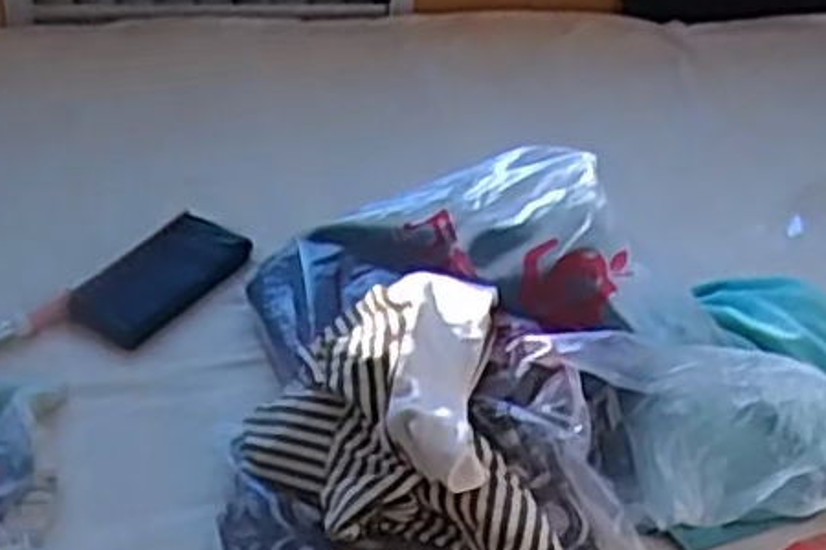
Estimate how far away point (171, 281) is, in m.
1.135
